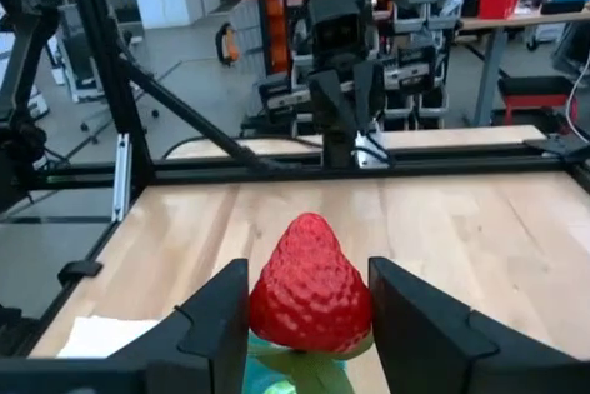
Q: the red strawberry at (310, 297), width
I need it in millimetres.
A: Around 27 millimetres.
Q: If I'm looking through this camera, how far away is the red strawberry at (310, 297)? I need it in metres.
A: Around 0.091 metres.
